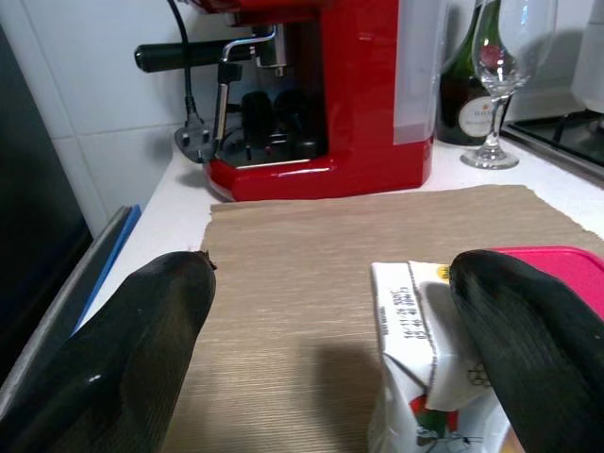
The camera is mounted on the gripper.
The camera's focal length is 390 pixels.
Prompt: Please tell me the depth of the spot at pixel (258,59) as seen from the camera. (Unit: cm)
Response: Approximately 41.0 cm.

Prompt: I want to know how far the spot at pixel (394,426) is from the camera. (Unit: cm)
Response: It's roughly 10.5 cm from the lens.

Prompt: what is distance of the spot at pixel (394,294) to the camera
(Unit: cm)
Response: I'd estimate 12.0 cm.

Prompt: In three-dimensional space, how far apart are the spot at pixel (394,426) and the spot at pixel (229,16) in cm?
Response: Roughly 37.0 cm in a straight line.

